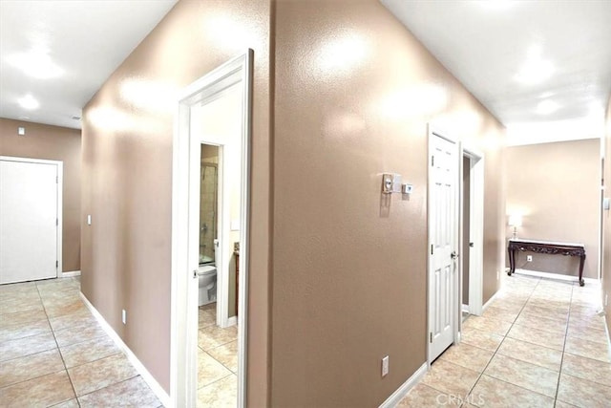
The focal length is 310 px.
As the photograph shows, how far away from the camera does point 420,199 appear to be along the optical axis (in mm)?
2434

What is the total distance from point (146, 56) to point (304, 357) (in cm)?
246

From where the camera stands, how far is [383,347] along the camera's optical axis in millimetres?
2016

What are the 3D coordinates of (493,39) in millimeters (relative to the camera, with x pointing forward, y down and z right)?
(2369, -1263, 1443)

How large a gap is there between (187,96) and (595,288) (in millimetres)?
6893

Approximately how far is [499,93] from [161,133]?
353cm

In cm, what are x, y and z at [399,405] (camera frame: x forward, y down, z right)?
(214, 140, 65)

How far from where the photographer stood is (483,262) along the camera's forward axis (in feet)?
13.2

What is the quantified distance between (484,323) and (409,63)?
3129 millimetres

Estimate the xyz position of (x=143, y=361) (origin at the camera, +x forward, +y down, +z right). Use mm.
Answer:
(2404, 1229, -1263)

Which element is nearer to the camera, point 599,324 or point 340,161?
point 340,161

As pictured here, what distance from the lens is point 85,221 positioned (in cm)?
402

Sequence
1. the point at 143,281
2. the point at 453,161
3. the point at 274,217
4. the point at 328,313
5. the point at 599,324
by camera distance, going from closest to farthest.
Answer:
the point at 274,217, the point at 328,313, the point at 143,281, the point at 453,161, the point at 599,324

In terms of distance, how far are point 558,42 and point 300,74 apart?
2.32 m

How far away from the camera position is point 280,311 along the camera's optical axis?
1344 mm

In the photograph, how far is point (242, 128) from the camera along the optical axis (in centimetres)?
141

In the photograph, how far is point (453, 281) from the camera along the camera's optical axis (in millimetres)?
3109

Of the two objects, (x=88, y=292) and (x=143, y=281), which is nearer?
(x=143, y=281)

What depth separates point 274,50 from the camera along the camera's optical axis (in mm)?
1300

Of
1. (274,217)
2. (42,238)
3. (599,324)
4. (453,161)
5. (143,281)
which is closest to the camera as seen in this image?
(274,217)

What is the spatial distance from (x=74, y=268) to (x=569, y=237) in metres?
9.18

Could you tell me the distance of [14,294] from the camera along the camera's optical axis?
14.6 feet
